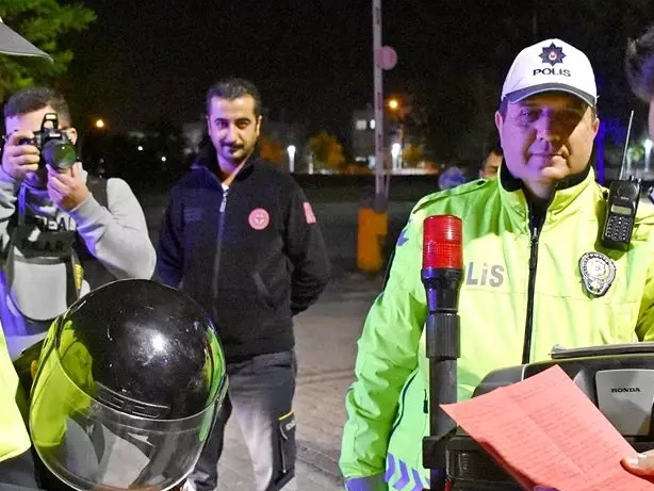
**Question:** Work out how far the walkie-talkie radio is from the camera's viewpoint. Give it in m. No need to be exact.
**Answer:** approx. 2.0 metres

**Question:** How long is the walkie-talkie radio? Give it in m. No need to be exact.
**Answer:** approx. 0.2 metres

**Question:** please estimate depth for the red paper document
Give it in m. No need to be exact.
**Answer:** approx. 1.3 metres

